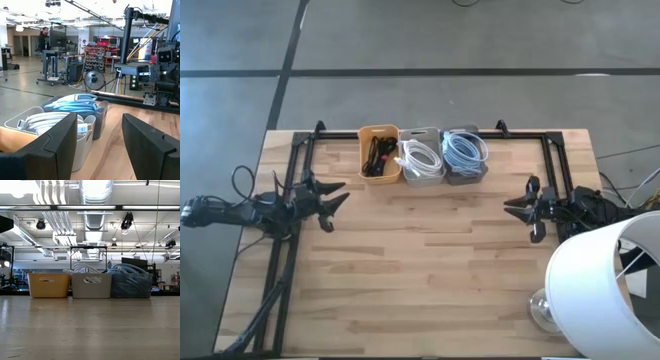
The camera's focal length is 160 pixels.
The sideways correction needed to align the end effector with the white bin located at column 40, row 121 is 11 centimeters left.
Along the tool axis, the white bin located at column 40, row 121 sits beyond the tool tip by 21 centimeters.
